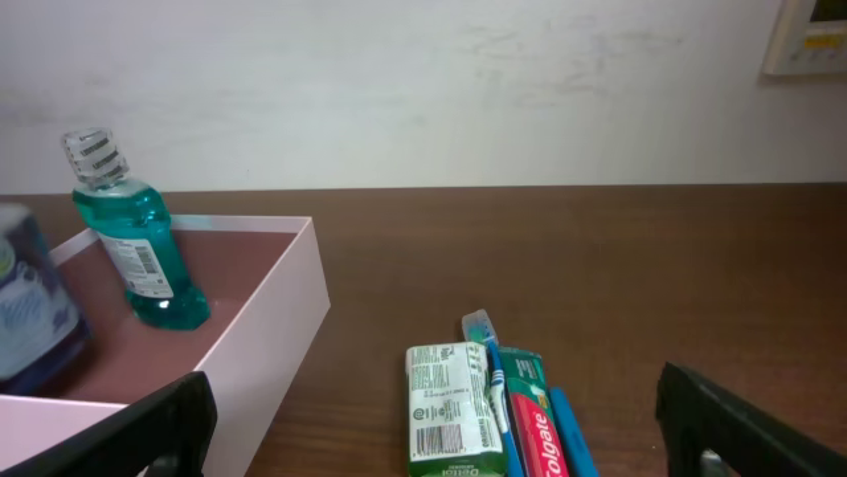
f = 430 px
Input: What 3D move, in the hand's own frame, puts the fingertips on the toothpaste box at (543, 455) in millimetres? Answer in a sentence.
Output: Reaching the toothpaste box at (543, 455) means the fingers travel 69 millimetres to the right, 141 millimetres down and 97 millimetres forward.
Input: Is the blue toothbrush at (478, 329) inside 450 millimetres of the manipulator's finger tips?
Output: yes
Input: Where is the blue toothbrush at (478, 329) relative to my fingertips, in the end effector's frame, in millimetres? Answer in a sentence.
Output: Measured from the fingertips in the gripper's own frame, the blue toothbrush at (478, 329) lies 46 millimetres to the right, 139 millimetres down and 211 millimetres forward.
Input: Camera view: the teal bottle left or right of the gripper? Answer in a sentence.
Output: To bring the tool in line with the teal bottle, nudge it left.
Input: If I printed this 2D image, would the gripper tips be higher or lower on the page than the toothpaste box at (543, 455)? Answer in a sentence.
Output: The gripper tips are higher in the 2D image.
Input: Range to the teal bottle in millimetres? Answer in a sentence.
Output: The estimated depth of the teal bottle from the camera is 313 millimetres.
